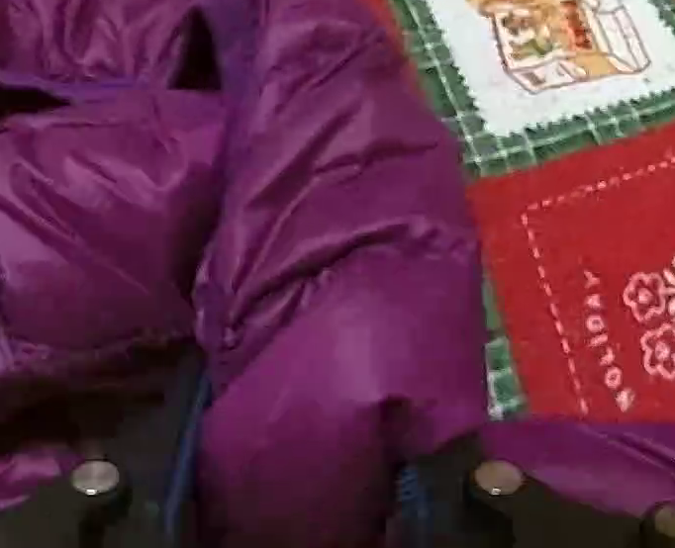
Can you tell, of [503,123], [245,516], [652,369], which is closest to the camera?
[245,516]

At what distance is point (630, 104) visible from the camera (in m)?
0.148

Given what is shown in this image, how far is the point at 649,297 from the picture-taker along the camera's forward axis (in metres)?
0.128

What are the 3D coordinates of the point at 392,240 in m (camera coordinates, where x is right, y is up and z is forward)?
(0.009, 0.006, 0.103)

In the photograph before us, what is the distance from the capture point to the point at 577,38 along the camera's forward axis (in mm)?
159

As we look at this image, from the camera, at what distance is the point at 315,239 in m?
0.100

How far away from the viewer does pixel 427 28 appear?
6.53 inches

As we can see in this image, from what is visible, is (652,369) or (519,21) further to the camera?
(519,21)

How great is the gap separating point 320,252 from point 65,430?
64mm

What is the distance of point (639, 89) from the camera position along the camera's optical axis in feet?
0.491

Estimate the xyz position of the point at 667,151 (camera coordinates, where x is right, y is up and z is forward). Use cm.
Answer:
(8.8, 3.0, 14.1)

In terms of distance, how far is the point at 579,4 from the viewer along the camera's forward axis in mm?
164

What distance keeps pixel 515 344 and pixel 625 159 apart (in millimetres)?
58

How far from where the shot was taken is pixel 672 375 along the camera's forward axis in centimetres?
12.0

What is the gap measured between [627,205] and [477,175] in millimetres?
39

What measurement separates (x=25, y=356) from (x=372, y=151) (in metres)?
0.074

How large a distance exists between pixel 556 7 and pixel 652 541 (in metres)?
0.155

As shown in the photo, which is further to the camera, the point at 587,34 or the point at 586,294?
the point at 587,34

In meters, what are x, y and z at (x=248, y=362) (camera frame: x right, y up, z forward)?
(-0.014, -0.015, 0.098)

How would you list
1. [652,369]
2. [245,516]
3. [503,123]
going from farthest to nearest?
[503,123] > [652,369] > [245,516]

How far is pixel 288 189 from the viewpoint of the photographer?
105mm

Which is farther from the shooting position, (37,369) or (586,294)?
(586,294)
